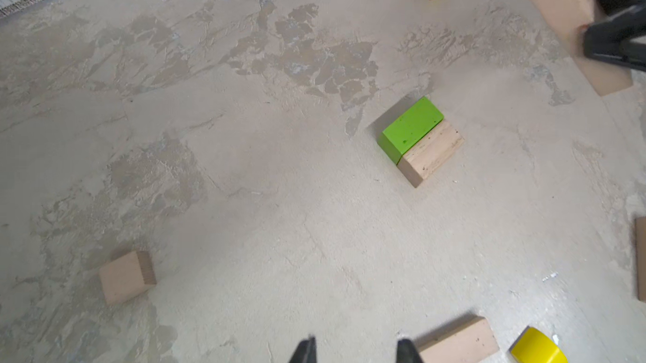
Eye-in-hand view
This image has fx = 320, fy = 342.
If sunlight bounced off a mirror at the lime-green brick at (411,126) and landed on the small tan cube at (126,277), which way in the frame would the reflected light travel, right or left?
Left

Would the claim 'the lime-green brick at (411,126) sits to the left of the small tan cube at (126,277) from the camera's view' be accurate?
No

